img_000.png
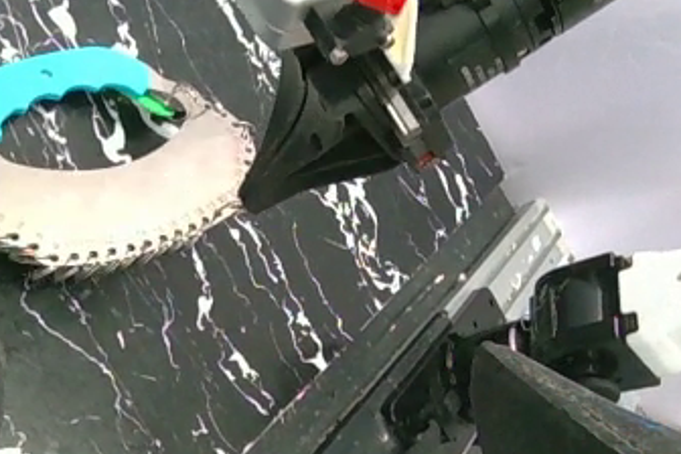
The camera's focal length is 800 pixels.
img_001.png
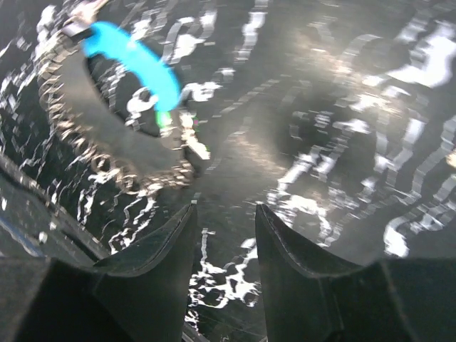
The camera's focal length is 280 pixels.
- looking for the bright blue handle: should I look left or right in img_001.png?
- Left.
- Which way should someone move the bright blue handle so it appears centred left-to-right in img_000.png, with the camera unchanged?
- Right.
